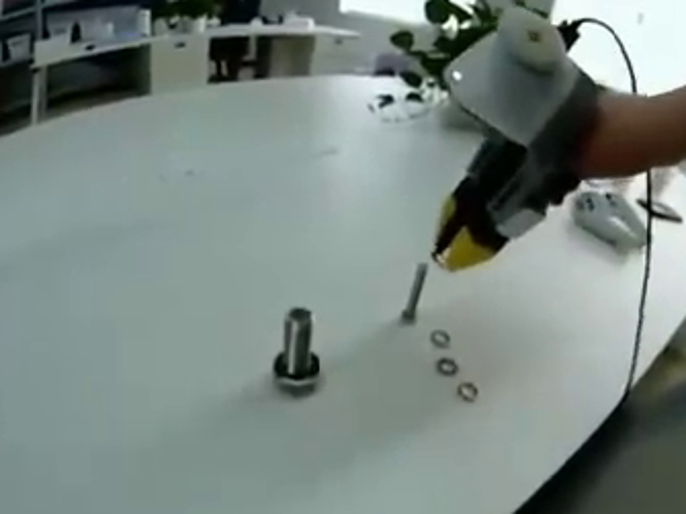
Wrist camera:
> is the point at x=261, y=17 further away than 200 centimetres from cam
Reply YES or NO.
YES.
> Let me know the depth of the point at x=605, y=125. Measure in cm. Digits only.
23.6
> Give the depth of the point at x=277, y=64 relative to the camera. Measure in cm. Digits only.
319.1
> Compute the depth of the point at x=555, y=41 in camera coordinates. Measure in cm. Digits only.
19.9
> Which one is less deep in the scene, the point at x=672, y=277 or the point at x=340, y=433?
point at x=340, y=433
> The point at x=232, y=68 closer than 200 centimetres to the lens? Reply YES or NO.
NO.
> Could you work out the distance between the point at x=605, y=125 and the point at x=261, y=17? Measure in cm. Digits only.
376.7
